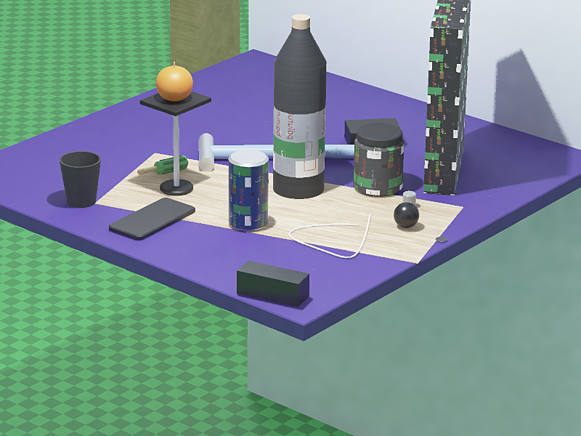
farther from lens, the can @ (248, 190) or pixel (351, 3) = pixel (351, 3)
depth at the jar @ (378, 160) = 3.69 meters
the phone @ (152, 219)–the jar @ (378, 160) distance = 0.40 meters
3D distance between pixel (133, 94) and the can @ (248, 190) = 2.76 meters
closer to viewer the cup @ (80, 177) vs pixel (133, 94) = the cup @ (80, 177)
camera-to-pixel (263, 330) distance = 4.62 meters
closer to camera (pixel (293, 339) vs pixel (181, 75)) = pixel (181, 75)
